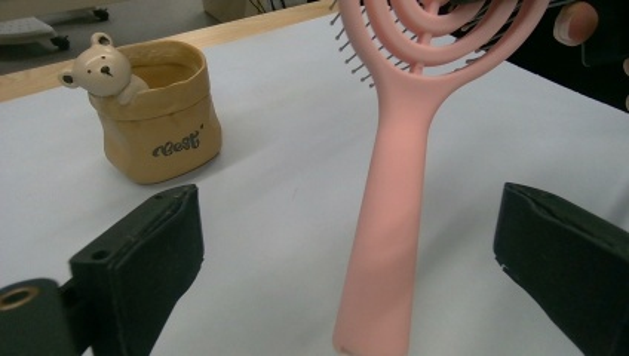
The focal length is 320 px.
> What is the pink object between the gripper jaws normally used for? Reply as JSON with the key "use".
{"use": "brushing or detangling hair"}
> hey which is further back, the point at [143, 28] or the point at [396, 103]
the point at [143, 28]
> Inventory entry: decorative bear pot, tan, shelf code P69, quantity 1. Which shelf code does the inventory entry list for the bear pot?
P69
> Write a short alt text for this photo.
A pink hairbrush is held upright between two dark gripper jaws over a white table, with a bear-decorated pot behind it.
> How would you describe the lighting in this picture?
Soft, even indoor light
